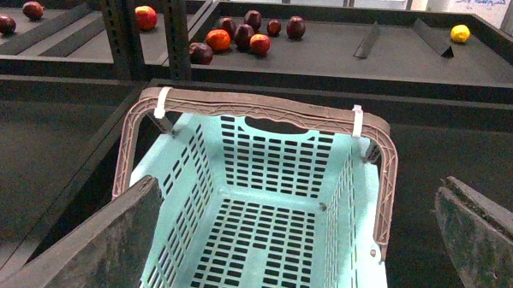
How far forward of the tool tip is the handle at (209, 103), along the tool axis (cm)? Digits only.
24.1
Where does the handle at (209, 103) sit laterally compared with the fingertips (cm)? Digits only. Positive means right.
-6.7
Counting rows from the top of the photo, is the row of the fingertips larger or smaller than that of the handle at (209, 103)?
larger
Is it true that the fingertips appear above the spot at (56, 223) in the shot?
yes
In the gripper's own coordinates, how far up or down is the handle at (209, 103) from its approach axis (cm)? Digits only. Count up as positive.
-10.2
